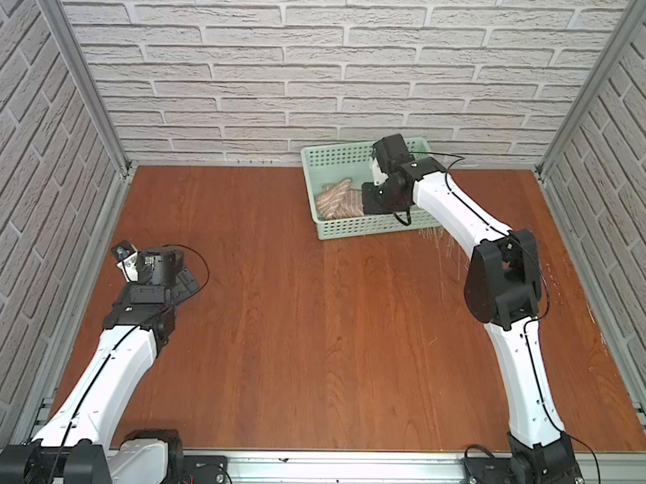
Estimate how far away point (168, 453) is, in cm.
65.1
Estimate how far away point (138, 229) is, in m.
1.098
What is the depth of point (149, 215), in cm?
112.4
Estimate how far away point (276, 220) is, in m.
1.111
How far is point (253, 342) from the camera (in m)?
0.914
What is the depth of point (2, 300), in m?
0.788
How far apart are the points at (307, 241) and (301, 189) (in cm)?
12.8
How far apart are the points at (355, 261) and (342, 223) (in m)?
0.096
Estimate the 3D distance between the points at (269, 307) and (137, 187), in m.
0.522
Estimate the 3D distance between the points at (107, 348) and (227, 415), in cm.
36.7
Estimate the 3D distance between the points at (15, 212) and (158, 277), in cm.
36.8
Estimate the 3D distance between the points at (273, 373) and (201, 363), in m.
0.147
